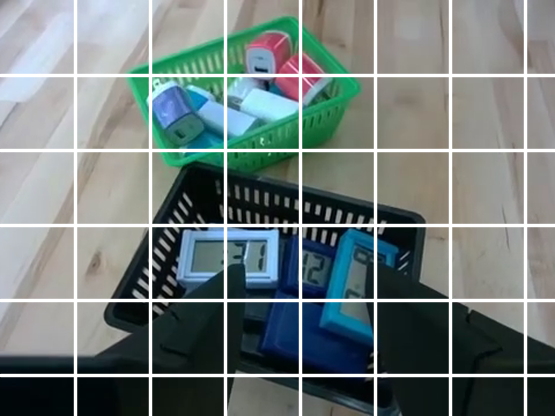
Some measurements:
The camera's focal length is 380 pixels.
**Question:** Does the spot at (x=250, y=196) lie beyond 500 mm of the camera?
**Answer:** no

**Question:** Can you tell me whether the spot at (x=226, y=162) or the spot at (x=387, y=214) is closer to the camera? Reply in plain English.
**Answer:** For the spot at (x=226, y=162) versus the spot at (x=387, y=214), closer to the camera is the spot at (x=387, y=214).

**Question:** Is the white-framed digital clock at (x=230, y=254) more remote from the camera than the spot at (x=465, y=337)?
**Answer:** yes

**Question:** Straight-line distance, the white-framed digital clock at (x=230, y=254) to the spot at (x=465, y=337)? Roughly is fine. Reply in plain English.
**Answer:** A string stretched from the white-framed digital clock at (x=230, y=254) to the spot at (x=465, y=337) would measure 184 mm.

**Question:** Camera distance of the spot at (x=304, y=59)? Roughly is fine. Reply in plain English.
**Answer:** In this image, the depth of the spot at (x=304, y=59) is roughly 291 mm.

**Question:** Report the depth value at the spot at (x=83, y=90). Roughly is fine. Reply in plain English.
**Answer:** The distance between the lens and the spot at (x=83, y=90) is 370 mm.

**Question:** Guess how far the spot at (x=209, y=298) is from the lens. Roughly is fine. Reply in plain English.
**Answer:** Seen from the camera, the spot at (x=209, y=298) lies at a depth of 80 mm.

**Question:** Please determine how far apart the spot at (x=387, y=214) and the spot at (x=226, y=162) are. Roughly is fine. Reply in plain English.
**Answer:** The distance of the spot at (x=387, y=214) from the spot at (x=226, y=162) is about 119 mm.

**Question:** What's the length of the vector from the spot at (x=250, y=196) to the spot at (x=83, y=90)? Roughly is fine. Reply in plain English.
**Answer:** From the spot at (x=250, y=196) to the spot at (x=83, y=90) it is 238 mm.

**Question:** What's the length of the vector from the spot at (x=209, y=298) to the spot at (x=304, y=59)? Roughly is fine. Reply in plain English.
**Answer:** Between the spot at (x=209, y=298) and the spot at (x=304, y=59), the distance is 253 mm.

